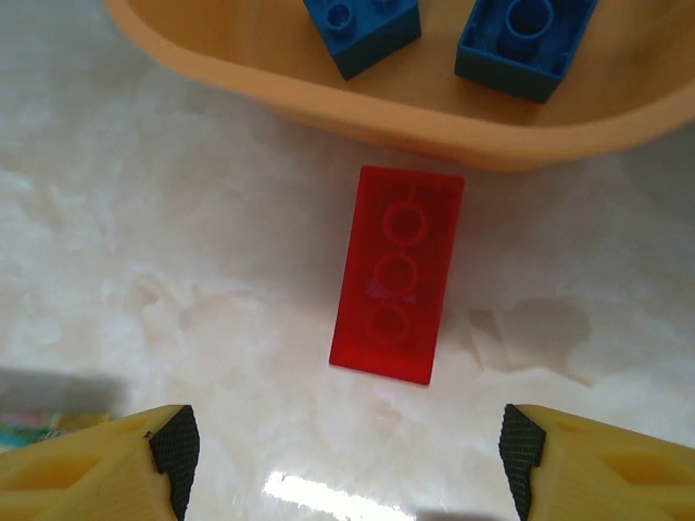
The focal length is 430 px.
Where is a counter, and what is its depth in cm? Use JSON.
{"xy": [163, 271], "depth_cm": 17.3}
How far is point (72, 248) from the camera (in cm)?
18.3
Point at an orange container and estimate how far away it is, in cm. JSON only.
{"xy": [434, 119], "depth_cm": 8.7}
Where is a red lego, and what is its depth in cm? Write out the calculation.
Pixel: (396, 274)
Edges: (380, 375), (413, 170)
Apparent size = sqrt((413 - 380)**2 + (375 - 170)**2) = 208 px
Real size ~ 6.4 cm
Depth = focal length * real size / apparent size = 430 * 6.4 / 208 = 13.2 cm
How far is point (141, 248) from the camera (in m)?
0.176
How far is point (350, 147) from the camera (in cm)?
15.9
